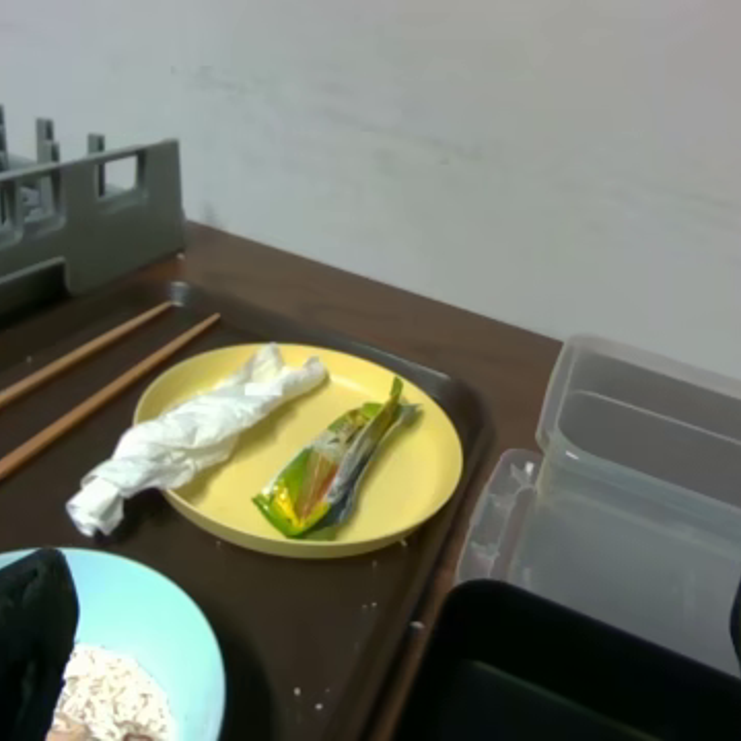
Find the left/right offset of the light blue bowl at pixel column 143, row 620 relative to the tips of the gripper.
left: 9.5cm
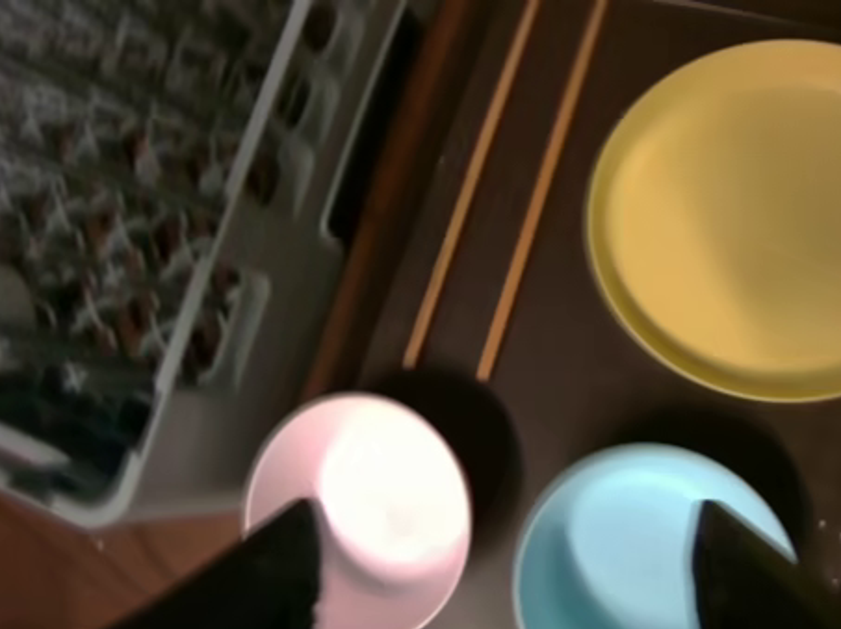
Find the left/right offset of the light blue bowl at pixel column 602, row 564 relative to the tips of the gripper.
right: 5.1cm
